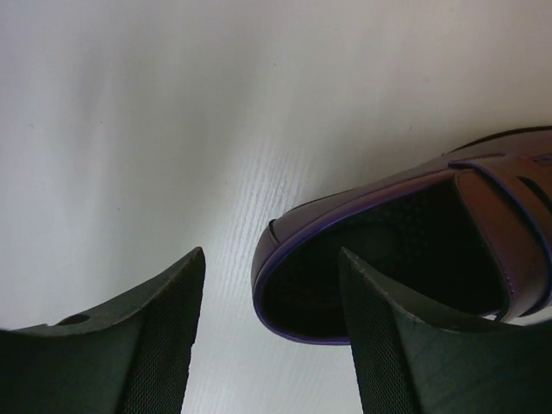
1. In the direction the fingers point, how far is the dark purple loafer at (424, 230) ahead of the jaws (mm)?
45 millimeters or so.
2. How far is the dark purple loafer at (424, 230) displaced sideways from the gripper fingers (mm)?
97 millimeters right.
